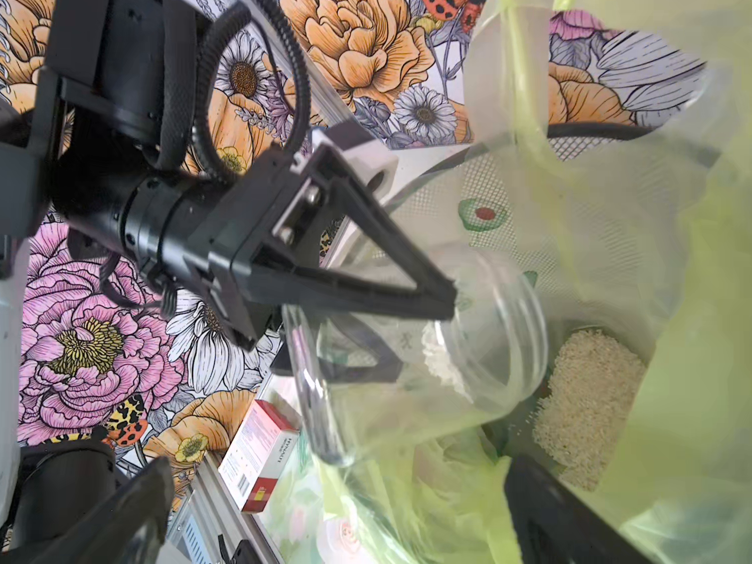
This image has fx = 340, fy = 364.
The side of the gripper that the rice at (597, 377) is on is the right.
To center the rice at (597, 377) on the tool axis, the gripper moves 25.4cm right and 14.4cm down.
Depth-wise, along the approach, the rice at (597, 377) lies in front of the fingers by 19.7cm.
